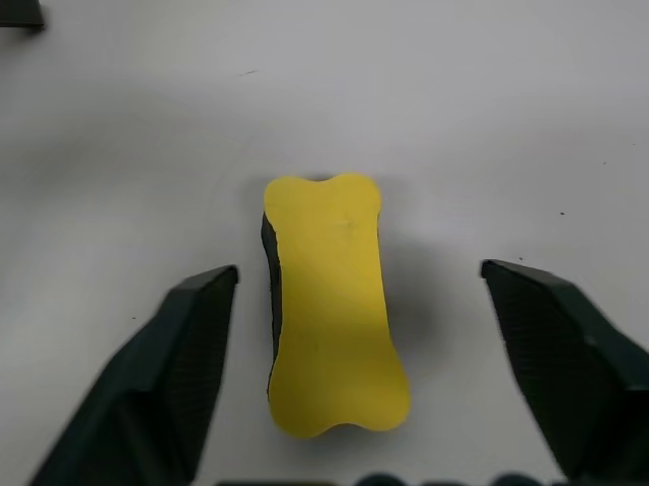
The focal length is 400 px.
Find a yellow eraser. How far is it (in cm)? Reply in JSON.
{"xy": [335, 305], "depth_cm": 11.0}
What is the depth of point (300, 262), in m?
0.11
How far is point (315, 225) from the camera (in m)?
0.12
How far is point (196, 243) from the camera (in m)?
0.13
